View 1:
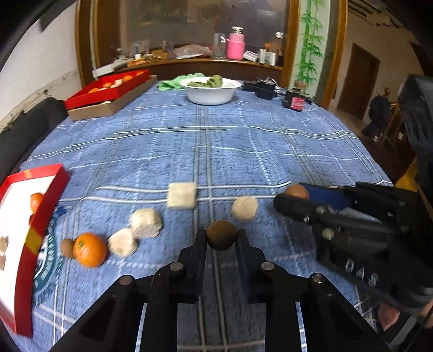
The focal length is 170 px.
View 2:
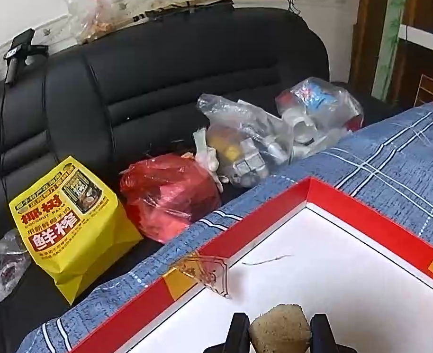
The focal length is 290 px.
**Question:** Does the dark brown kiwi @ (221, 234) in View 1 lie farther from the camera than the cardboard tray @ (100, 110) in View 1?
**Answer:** No

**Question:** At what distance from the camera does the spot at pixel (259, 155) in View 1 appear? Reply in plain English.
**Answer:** From the lens, the spot at pixel (259, 155) in View 1 is about 23.3 centimetres away.

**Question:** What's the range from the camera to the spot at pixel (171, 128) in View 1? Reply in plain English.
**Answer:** The camera's distance to the spot at pixel (171, 128) in View 1 comes out to 27.6 centimetres.

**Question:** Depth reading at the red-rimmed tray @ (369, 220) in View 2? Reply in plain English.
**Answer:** Along the camera's viewing axis, the red-rimmed tray @ (369, 220) in View 2 is 18.8 centimetres out.

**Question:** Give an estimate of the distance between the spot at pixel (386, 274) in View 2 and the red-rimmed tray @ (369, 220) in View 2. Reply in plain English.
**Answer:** The direct distance between the spot at pixel (386, 274) in View 2 and the red-rimmed tray @ (369, 220) in View 2 works out to 4.2 centimetres.

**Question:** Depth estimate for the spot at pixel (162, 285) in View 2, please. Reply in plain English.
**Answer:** The depth of the spot at pixel (162, 285) in View 2 is 14.5 centimetres.

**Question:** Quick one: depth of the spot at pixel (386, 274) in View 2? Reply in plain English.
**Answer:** The camera sees the spot at pixel (386, 274) in View 2 at a depth of 16.7 centimetres.

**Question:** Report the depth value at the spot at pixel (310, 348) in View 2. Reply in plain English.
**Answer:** From where the picture was taken, the spot at pixel (310, 348) in View 2 is about 9.1 centimetres away.

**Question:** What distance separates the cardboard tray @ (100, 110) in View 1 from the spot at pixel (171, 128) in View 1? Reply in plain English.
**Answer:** The cardboard tray @ (100, 110) in View 1 and the spot at pixel (171, 128) in View 1 sit about 25.8 centimetres from each other.

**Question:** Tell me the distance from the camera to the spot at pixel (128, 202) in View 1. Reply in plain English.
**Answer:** The range from the camera to the spot at pixel (128, 202) in View 1 is 16.7 centimetres.

